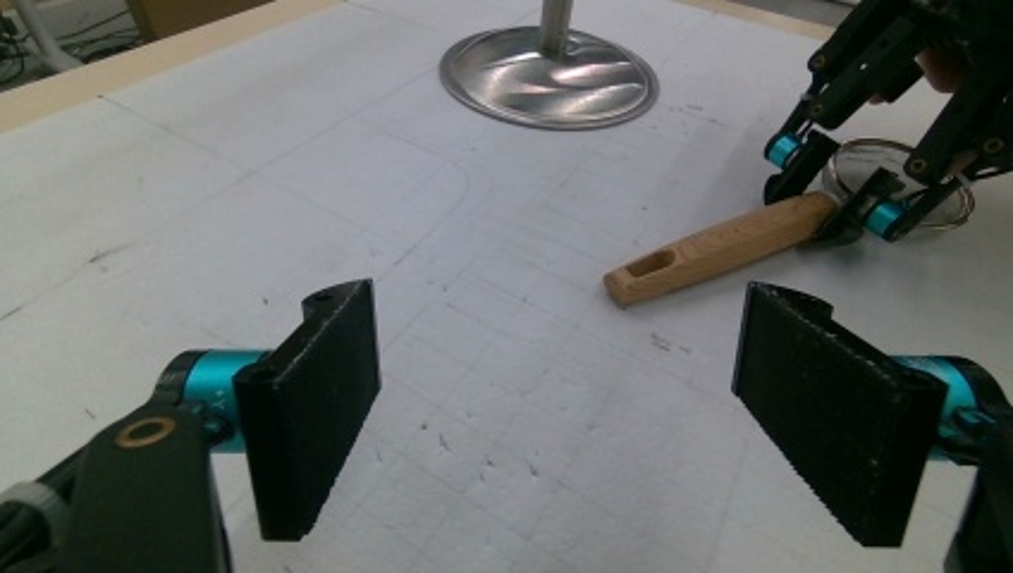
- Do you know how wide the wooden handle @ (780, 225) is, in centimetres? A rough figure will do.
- Something like 2 cm.
